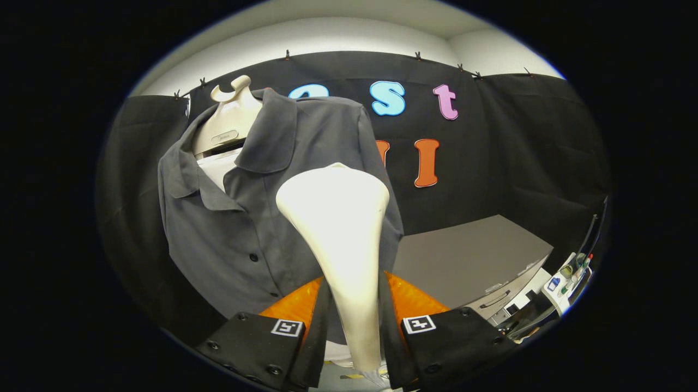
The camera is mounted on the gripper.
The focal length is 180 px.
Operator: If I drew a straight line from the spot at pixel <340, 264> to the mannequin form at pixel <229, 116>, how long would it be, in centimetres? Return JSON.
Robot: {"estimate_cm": 30.8}
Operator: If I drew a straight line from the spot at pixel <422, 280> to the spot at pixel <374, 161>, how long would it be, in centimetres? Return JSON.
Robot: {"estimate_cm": 31.8}
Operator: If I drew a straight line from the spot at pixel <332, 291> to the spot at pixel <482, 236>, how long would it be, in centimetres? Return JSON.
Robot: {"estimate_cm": 53.9}
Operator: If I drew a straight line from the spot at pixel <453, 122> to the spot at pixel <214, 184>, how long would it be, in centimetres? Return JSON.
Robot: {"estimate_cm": 133.0}
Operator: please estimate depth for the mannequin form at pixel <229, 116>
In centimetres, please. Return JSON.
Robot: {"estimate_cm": 21.0}
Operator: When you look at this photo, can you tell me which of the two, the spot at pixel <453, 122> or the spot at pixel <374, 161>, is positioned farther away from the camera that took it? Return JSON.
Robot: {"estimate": "spot at pixel <453, 122>"}
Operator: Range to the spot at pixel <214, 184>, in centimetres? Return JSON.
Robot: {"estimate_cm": 21.4}
